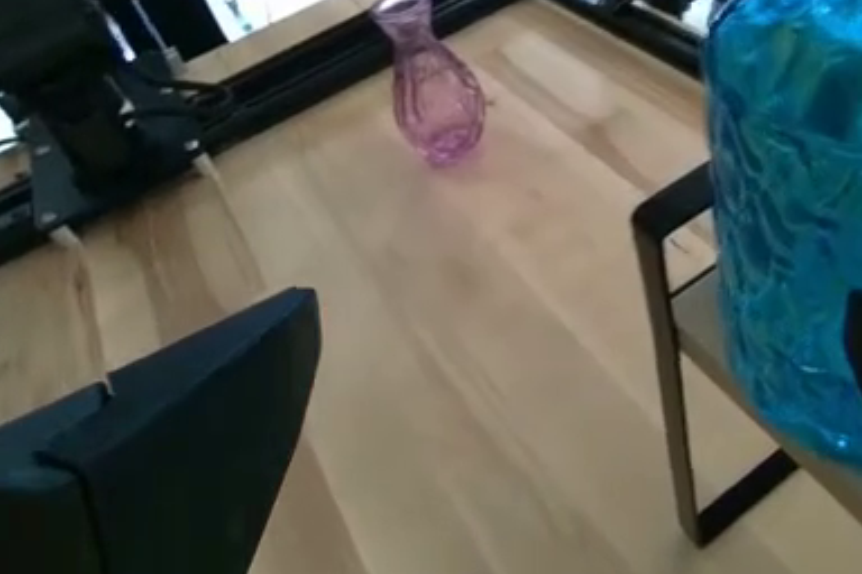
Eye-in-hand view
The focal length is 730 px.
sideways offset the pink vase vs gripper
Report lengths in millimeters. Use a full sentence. The sideways correction needed to align the end effector with the pink vase is 67 millimetres left.
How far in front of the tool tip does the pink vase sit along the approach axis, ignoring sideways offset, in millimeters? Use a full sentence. The pink vase lies ahead of the gripper tips, along the gripper axis, by 356 millimetres.
